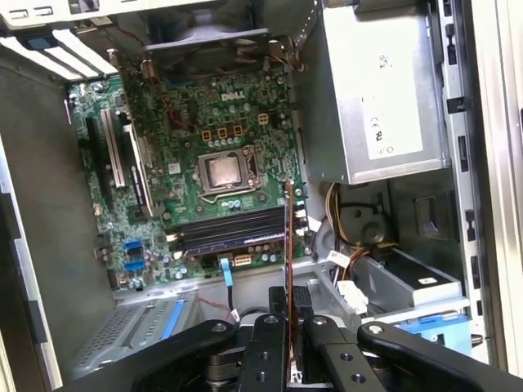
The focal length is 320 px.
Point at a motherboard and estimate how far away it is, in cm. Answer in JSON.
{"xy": [189, 161], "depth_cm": 37.4}
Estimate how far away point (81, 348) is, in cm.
29.4
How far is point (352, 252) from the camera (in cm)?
39.5
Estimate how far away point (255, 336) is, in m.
0.104
